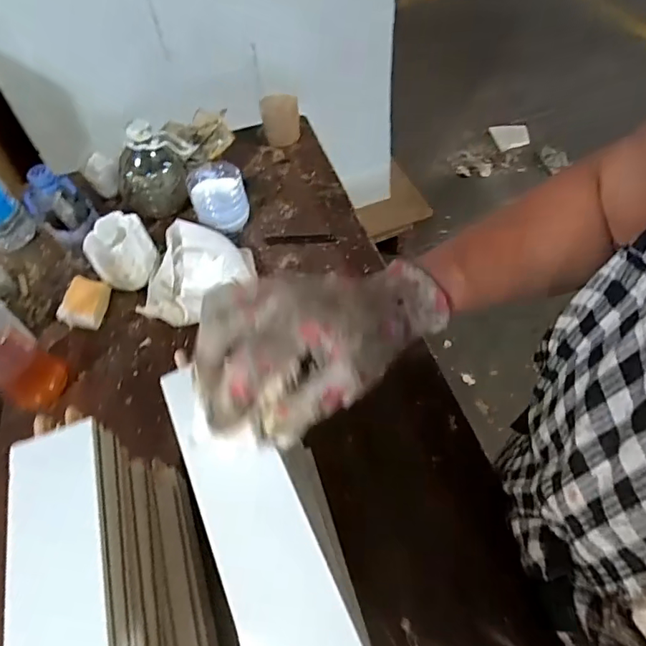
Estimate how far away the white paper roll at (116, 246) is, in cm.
65.7
